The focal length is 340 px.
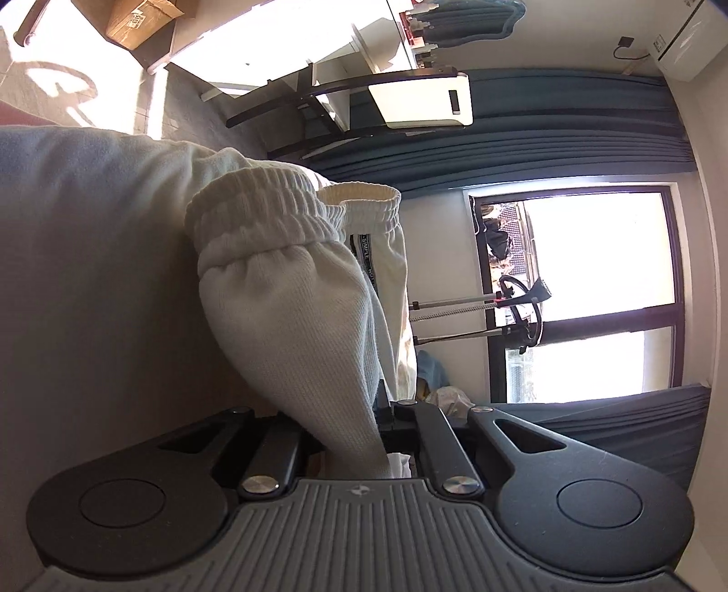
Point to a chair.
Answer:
(364, 105)

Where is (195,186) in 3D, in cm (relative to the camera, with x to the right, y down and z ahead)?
(-9.3, -6.7, 17.0)

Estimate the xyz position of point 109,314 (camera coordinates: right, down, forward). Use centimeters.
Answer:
(-10.4, 0.4, 11.3)

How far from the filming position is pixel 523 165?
149.3cm

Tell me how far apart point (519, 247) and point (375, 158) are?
981 mm

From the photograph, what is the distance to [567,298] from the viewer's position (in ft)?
5.72

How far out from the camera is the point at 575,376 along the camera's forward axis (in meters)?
1.72

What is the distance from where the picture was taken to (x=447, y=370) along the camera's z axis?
179.4 centimetres

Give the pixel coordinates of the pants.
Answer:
(296, 318)

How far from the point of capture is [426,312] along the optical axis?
1.67 metres

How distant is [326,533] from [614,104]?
7.317 feet

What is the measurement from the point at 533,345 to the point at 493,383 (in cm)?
61.3

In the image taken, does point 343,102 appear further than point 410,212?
No

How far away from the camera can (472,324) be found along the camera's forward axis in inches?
69.75

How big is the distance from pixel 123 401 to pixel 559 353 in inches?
82.37

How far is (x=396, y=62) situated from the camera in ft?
3.05

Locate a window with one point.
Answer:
[591, 291]

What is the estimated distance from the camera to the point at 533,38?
112.6 cm

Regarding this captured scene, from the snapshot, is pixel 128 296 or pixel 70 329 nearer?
pixel 70 329

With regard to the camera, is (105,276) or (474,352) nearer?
(105,276)
